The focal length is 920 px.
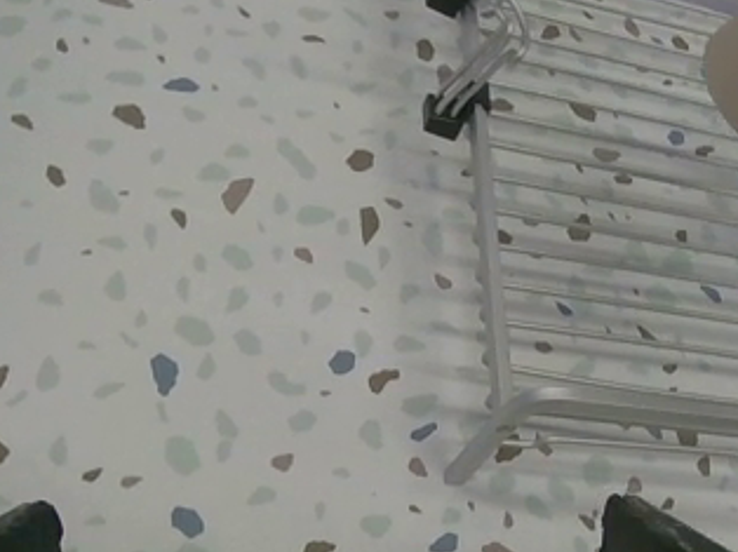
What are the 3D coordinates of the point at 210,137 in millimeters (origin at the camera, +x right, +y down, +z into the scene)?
(-88, -76, 519)

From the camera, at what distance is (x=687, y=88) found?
0.669 meters

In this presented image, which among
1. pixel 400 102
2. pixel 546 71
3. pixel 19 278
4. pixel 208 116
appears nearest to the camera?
pixel 19 278

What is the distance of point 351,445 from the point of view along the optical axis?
43.9 cm

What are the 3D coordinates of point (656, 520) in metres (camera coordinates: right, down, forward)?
(0.040, 0.034, 0.124)

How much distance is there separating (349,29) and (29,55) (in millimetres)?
196

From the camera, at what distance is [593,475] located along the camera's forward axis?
0.468 metres

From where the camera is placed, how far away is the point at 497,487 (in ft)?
1.470

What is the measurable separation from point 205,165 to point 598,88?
287 mm

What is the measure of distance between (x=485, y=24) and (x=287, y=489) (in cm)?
29.0

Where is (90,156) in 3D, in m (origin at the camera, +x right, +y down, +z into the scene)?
(-0.146, -0.062, 0.489)

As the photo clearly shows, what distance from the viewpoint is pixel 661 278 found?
1.835 ft

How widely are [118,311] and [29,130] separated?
0.383 ft

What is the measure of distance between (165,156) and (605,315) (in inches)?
10.34

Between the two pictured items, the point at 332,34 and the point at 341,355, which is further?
the point at 332,34

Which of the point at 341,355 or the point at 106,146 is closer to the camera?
the point at 341,355

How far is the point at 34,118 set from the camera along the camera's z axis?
49.3 centimetres

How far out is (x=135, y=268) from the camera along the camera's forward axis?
1.507 ft

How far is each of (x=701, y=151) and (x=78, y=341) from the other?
0.434 meters

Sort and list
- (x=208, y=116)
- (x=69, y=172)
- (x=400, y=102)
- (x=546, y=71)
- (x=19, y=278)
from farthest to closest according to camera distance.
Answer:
1. (x=546, y=71)
2. (x=400, y=102)
3. (x=208, y=116)
4. (x=69, y=172)
5. (x=19, y=278)

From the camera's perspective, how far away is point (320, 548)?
40.6 centimetres

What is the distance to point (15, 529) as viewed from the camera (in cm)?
12.7

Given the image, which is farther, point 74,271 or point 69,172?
point 69,172
